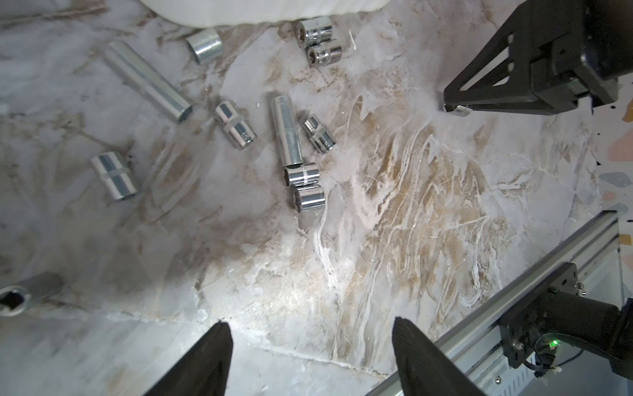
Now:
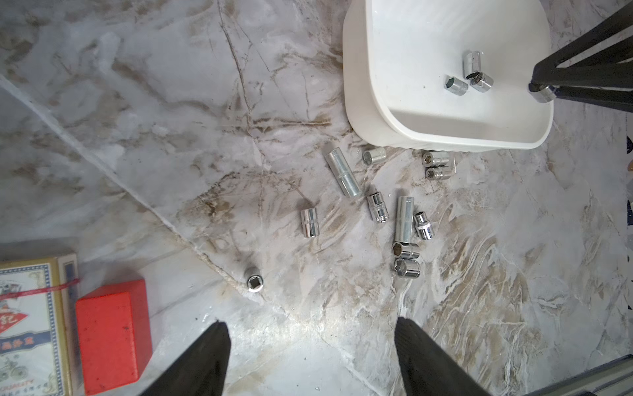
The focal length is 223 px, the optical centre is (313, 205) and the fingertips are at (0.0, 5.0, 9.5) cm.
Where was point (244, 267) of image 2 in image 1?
[25, 278]
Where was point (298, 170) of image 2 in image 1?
[70, 100]
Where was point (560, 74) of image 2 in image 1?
out of view
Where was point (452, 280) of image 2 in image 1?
[384, 195]
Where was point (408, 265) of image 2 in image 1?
[304, 193]
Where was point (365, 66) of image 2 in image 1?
out of view
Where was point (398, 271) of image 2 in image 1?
[298, 206]
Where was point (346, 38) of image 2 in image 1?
out of view
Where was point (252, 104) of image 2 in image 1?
out of view
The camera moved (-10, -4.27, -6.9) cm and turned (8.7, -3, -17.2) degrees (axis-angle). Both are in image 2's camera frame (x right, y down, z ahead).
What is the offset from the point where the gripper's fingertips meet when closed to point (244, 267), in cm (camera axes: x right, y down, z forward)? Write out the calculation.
In image 1: (25, 278)
Lens distortion: small
Corrected for the turn = (25, 278) rotated by (-8.7, 3, 17.2) degrees = (33, 224)
Disparity in x = 33 − 244 = -211 px
Pixels from centre = 33 − 313 = -280 px
Depth = (focal length × move right − pixels from centre × move ahead) ÷ disparity = (223 × (-10) − (-280) × (-6.9)) ÷ (-211) = (-2230 − 1932) ÷ (-211) = -4162 ÷ (-211) = 19.7 cm
Right of the camera ≈ -6.0 cm
Down from the camera ≈ 5.1 cm
From the fingertips = (right, down, depth) − fingertips = (-6.0, 5.1, 19.7) − (0.0, 5.0, 9.5) = (-6.0, 0.1, 10.2) cm
Between the fingers? no
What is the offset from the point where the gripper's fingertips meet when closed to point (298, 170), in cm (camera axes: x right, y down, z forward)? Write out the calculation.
In image 1: (70, 100)
Lens distortion: small
Corrected for the turn = (70, 100) rotated by (-8.7, 3, 17.2) degrees = (142, 86)
Disparity in x = 142 − 298 = -156 px
Pixels from centre = 142 − 313 = -171 px
Depth = (focal length × move right − pixels from centre × move ahead) ÷ disparity = (223 × (-10) − (-171) × (-6.9)) ÷ (-156) = (-2230 − 1179.9) ÷ (-156) = -3409.9 ÷ (-156) = 21.9 cm
Right of the camera ≈ -1.4 cm
Down from the camera ≈ -3.3 cm
From the fingertips = (right, down, depth) − fingertips = (-1.4, -3.3, 21.9) − (0.0, 5.0, 9.5) = (-1.4, -8.3, 12.4) cm
Between the fingers? no
